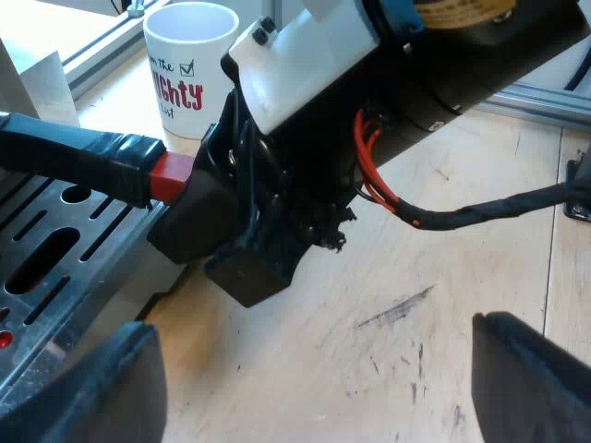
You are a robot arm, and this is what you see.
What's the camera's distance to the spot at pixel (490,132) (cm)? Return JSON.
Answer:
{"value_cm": 54.5}
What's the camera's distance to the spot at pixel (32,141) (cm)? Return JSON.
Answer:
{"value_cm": 24.3}
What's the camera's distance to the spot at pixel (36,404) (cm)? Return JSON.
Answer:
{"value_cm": 8.5}
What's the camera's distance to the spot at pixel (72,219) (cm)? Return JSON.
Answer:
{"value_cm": 35.5}
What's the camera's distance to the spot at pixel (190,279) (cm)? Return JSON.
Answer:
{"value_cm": 39.9}
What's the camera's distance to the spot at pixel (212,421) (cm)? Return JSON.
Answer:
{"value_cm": 32.3}
